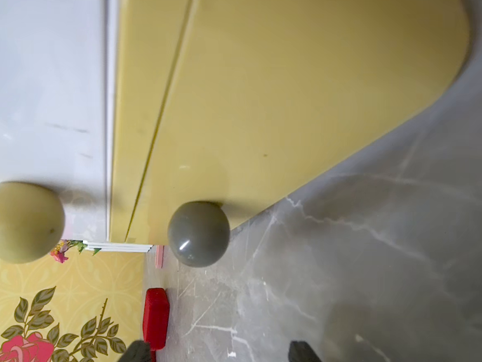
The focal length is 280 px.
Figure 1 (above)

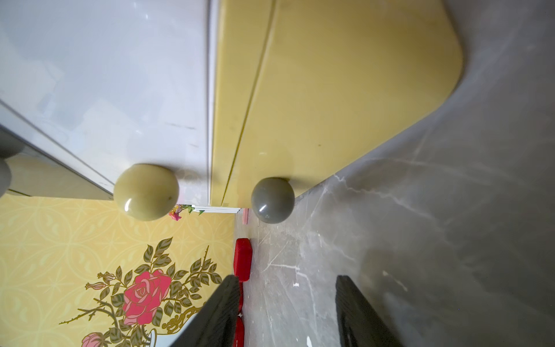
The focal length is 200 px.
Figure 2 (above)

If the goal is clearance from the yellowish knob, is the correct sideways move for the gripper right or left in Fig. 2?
right
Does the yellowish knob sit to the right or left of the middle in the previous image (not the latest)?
left
